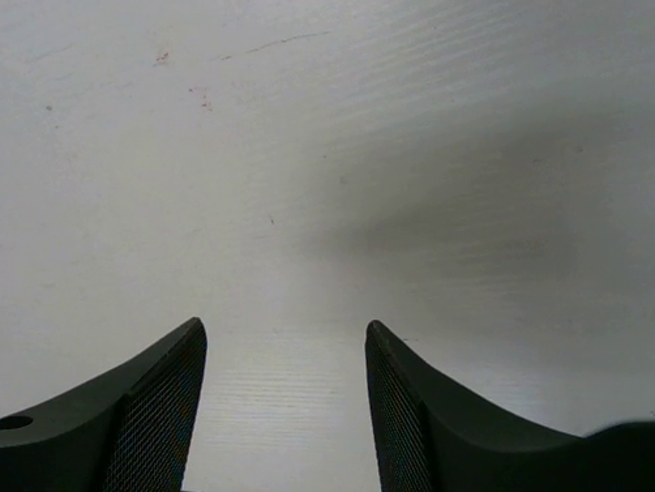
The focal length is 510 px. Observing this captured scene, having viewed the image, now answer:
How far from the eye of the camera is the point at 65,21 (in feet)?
0.609

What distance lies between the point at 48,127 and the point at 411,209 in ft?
0.518

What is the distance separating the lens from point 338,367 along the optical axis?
252 mm

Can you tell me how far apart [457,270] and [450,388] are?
10.9 cm

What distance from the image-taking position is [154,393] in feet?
0.314

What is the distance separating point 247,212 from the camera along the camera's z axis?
8.34 inches

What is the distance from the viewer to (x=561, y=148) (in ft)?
0.530

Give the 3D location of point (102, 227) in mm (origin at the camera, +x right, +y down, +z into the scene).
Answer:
(-109, -9, 243)

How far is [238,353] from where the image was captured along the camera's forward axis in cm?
26.8

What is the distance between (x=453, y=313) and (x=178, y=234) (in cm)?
12.6

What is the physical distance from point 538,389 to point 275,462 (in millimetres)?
180

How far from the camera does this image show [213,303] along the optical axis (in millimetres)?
252

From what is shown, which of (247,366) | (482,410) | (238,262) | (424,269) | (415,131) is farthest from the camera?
(247,366)

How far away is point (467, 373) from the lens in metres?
0.229

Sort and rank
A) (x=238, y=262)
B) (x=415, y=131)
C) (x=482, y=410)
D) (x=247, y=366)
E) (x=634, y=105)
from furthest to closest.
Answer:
(x=247, y=366) > (x=238, y=262) > (x=415, y=131) > (x=634, y=105) > (x=482, y=410)

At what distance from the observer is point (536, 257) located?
0.609 feet

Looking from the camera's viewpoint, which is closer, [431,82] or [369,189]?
[431,82]

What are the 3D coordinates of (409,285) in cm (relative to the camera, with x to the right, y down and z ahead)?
(3.3, 1.6, 21.0)

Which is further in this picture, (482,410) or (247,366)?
(247,366)

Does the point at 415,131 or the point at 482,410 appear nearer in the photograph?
the point at 482,410

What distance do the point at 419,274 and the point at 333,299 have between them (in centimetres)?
4.2

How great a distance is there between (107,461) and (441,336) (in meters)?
0.168

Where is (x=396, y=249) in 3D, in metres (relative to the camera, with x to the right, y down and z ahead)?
(0.027, 0.002, 0.201)
